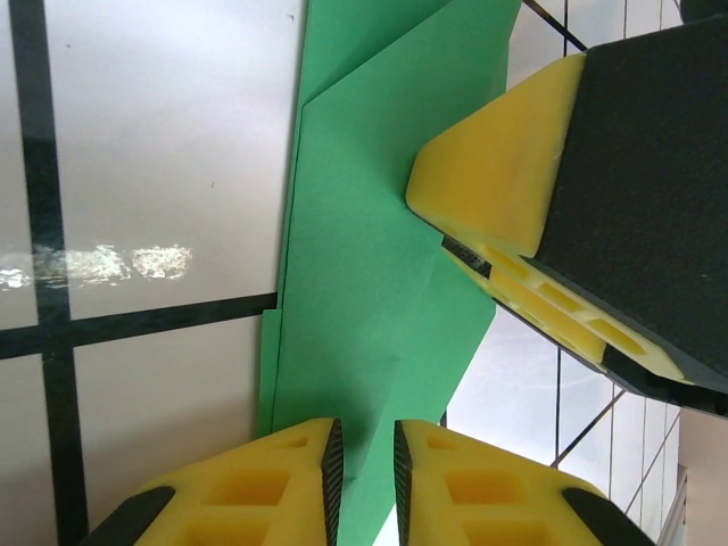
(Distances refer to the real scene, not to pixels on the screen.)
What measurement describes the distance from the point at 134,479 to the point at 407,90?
9.7 cm

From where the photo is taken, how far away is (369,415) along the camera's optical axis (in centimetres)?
11.1

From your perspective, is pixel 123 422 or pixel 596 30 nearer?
pixel 123 422

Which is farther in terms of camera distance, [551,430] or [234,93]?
[551,430]

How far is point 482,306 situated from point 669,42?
94 mm

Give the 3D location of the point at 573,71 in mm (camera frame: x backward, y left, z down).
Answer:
(-71, -34, -33)

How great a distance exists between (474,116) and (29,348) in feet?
0.275

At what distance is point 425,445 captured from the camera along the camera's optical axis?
0.078 meters

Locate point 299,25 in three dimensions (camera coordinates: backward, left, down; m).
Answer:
(-0.092, 0.013, -0.052)

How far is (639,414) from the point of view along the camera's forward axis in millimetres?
353

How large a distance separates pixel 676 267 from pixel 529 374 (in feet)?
0.443

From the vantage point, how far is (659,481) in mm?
433

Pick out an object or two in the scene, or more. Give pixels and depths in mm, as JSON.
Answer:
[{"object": "white tiled table", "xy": [149, 126], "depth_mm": 72}, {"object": "folded green paper", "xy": [358, 262], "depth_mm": 103}]

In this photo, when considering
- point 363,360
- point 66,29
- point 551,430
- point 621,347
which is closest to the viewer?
point 66,29

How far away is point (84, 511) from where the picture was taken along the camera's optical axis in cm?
6.8

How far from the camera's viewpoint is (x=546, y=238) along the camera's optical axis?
0.070 meters

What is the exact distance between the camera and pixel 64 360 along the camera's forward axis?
65 mm

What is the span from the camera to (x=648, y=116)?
2.61 inches
